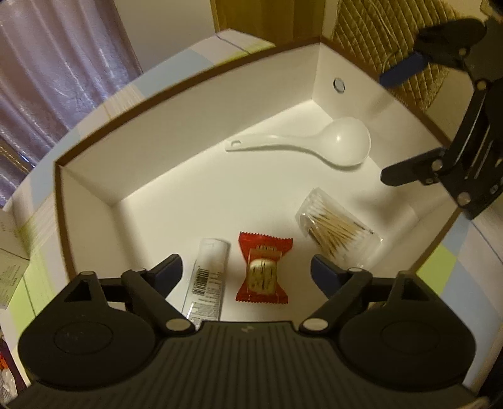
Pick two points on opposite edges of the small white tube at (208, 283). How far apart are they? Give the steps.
True span ≈ 3.4 cm
Edge pixels: (189, 281), (224, 286)
Span in pixels = sqrt((224 - 189)^2 + (286 - 281)^2) = 35 px
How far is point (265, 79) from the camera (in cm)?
25.3
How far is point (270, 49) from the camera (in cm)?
22.0
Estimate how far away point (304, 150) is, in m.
0.29
